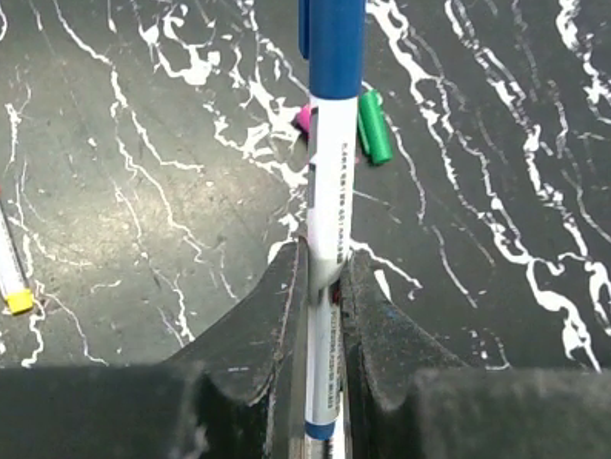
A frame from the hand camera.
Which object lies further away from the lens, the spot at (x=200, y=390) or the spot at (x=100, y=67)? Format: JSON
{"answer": "spot at (x=100, y=67)"}
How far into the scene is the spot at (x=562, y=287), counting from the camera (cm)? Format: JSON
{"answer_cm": 38.2}
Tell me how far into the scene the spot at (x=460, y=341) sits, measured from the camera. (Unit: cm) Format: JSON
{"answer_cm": 34.6}
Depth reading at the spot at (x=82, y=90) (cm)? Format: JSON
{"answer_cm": 29.1}
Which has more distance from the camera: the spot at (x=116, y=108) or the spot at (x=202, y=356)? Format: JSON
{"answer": "spot at (x=116, y=108)"}
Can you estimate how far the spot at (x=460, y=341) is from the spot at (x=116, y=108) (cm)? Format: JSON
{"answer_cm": 22.5}
